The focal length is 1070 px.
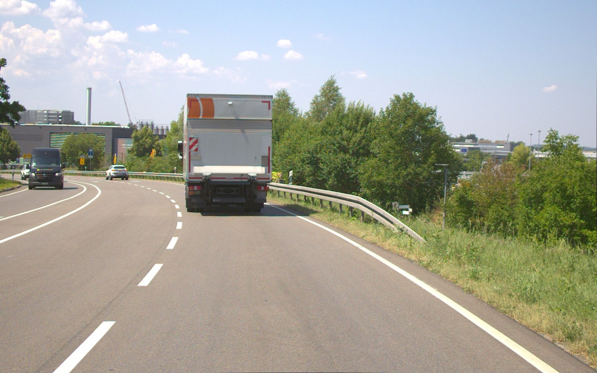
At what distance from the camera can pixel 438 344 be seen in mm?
9349

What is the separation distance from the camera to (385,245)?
2067 cm

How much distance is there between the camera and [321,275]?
1519 cm

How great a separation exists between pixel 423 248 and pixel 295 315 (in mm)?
7554

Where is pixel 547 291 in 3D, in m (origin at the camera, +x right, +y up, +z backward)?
(3.02, -1.30, -12.82)

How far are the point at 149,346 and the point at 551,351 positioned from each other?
342 cm

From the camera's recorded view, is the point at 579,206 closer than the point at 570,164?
Yes

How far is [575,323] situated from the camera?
33.8ft

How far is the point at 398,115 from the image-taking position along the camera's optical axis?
2709 inches

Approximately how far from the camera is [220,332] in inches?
391

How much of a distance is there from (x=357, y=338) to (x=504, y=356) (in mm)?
1529

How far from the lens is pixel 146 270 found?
15.7 m

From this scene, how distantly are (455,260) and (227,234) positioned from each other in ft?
27.7

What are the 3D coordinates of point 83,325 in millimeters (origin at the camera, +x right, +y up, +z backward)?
(-2076, -1382, -10389)

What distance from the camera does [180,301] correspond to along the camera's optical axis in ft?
40.2

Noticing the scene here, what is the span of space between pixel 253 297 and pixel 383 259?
5.98 meters

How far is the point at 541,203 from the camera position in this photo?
45.1 meters

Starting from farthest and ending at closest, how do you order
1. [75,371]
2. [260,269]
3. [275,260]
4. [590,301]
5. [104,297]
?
[275,260], [260,269], [104,297], [590,301], [75,371]

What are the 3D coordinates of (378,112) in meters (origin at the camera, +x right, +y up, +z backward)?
(5.95, 5.07, -77.14)

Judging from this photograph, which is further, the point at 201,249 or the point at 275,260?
the point at 201,249

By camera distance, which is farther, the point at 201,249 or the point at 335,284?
the point at 201,249

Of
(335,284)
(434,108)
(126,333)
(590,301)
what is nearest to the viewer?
(126,333)

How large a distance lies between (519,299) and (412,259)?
5656 millimetres
